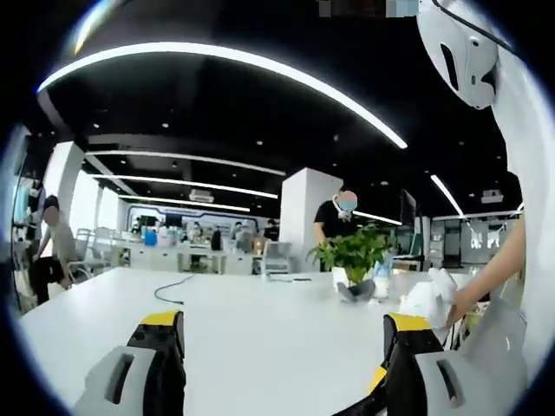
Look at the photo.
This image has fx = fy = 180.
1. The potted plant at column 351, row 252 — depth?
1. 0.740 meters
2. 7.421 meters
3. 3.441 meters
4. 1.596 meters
1
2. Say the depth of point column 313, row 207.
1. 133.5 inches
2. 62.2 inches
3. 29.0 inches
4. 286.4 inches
1
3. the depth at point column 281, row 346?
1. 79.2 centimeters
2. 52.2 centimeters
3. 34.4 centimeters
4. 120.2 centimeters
3
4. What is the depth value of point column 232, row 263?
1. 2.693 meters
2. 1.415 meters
1
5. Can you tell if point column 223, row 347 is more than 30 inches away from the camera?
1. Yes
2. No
2
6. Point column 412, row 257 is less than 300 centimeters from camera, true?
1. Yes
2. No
1
